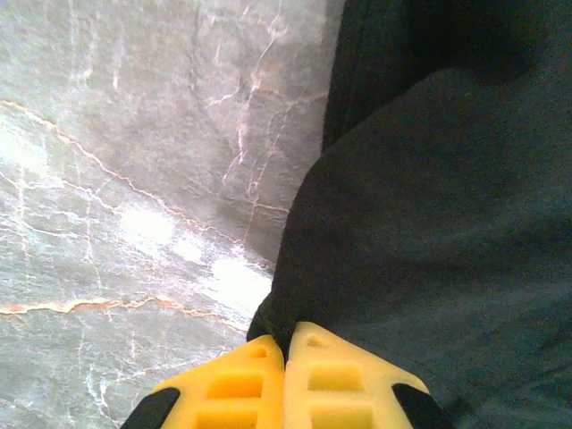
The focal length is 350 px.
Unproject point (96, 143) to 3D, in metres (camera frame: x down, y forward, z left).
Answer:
(-0.022, 0.109, 0.057)

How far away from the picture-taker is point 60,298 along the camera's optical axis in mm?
128

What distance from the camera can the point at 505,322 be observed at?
12.6 centimetres

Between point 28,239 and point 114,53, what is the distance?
7.1 cm

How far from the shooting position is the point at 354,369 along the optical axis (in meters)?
0.071

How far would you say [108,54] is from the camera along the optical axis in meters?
0.100

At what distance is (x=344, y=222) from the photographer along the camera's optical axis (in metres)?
0.114

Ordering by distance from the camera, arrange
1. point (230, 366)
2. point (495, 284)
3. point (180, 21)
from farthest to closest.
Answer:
point (495, 284)
point (180, 21)
point (230, 366)

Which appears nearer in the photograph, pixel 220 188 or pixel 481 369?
pixel 220 188

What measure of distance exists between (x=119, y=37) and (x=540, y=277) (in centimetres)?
15.3

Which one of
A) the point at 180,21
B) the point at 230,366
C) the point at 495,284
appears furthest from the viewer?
the point at 495,284

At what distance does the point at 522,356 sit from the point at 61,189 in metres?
0.177

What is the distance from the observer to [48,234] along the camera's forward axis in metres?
0.119

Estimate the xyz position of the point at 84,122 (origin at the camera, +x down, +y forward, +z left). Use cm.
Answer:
(-2.8, 10.7, 6.0)

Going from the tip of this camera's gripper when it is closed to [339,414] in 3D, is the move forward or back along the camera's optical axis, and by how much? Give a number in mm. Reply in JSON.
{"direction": "back", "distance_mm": 35}

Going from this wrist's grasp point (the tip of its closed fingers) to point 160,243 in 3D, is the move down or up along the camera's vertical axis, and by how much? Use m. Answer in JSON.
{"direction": "up", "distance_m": 0.025}

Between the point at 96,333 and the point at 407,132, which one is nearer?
the point at 407,132

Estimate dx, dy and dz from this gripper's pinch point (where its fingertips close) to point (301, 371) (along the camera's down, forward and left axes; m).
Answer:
(-0.004, -0.024, -0.003)

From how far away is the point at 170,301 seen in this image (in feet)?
0.420

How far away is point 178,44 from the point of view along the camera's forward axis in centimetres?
9.9

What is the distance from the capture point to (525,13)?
9.2 cm

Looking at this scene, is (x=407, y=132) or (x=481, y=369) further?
(x=481, y=369)

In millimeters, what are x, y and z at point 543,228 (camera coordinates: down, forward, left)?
(4, 114, -86)

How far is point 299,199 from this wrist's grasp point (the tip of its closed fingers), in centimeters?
4.5

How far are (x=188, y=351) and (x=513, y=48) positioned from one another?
146mm

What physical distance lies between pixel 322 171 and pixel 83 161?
2.97 inches

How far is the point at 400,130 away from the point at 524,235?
5.6cm
